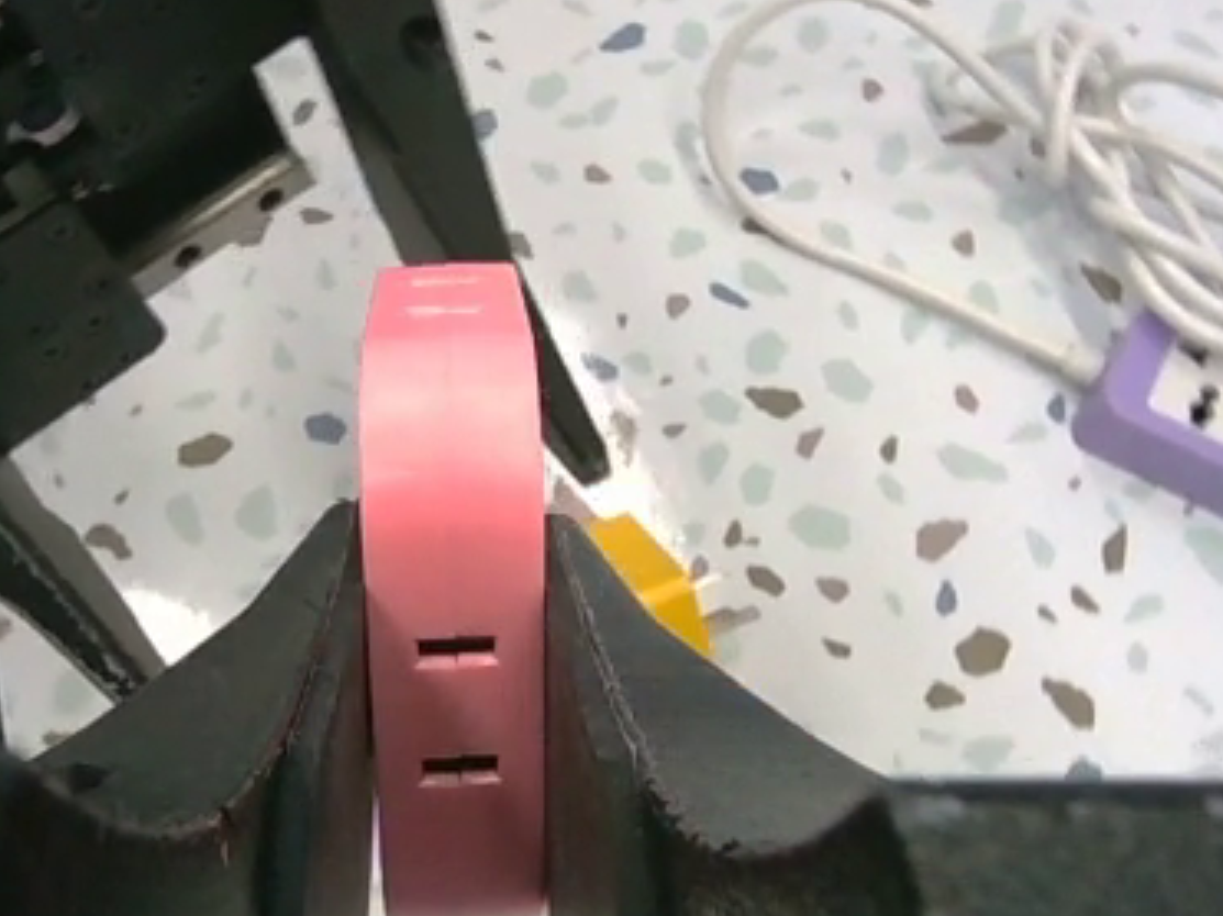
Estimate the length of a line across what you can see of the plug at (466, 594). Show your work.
True size ≈ 1.6 cm
Endpoints: (367, 594), (545, 594)
Apparent size = 545 - 367 = 178 px
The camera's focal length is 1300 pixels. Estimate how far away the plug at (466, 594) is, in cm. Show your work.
Distance = focal length × true size / apparent size = 1300 × 1.6 / 178 = 11.7 cm
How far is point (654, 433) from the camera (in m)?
0.470
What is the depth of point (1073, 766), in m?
0.410
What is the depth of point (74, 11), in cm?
19.3
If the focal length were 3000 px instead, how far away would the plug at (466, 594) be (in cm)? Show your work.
Distance = focal length × true size / apparent size = 3000 × 1.6 / 178 = 27.0 cm
